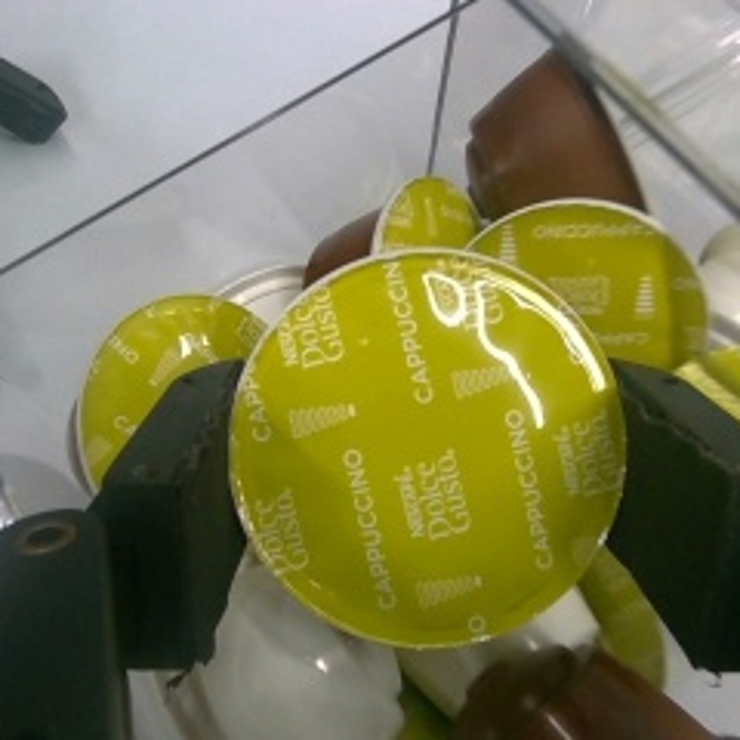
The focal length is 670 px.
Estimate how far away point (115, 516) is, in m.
0.068
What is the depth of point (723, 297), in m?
0.142
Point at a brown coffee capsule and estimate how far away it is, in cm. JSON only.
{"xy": [544, 155], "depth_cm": 14.9}
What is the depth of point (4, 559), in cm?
6.2
